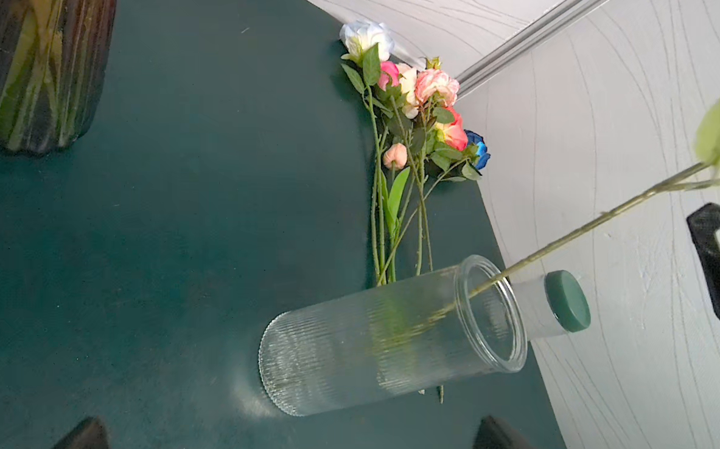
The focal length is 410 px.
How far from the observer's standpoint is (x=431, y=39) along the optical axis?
2.635 ft

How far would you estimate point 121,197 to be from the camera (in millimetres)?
307

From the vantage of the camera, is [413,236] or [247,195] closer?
[247,195]

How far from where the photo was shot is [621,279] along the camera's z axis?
2.463ft

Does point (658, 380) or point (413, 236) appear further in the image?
point (658, 380)

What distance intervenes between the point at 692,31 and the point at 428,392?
2.241 feet

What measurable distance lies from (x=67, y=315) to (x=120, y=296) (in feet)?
0.123

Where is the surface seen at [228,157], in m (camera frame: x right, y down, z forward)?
(-0.138, -0.066, 0.407)

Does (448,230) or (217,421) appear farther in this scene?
(448,230)

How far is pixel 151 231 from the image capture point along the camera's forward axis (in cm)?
31.9

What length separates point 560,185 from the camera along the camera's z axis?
2.709 feet

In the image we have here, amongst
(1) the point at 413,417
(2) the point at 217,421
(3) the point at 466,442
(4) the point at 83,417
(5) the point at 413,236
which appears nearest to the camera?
(4) the point at 83,417

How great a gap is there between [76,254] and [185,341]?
10.3cm

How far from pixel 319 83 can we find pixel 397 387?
41.4cm

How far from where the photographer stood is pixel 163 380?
28.8 centimetres

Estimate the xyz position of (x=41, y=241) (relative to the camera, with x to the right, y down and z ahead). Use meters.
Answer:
(-0.224, 0.011, 0.254)

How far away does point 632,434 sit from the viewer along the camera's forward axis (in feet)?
2.347

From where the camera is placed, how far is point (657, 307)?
718 mm

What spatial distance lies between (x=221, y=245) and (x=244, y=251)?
0.084ft

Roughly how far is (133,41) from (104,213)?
0.178m

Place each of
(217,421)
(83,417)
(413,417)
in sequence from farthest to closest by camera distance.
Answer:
(413,417)
(217,421)
(83,417)

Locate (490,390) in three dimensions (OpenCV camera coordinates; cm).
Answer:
(17.4, 21.6, 61.5)

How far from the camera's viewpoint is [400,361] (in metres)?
0.282
